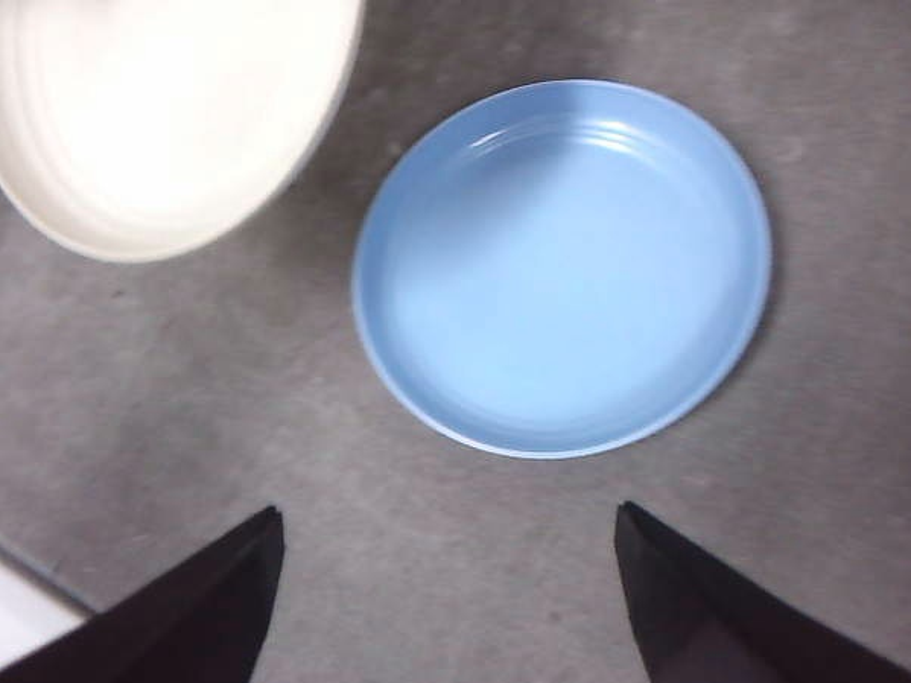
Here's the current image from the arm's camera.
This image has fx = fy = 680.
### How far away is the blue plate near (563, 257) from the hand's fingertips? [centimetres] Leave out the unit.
25.6

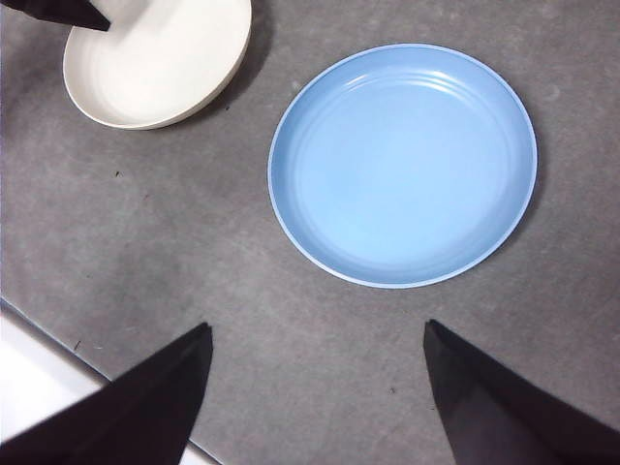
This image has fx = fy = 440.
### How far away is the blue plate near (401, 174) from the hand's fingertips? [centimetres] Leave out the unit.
24.7

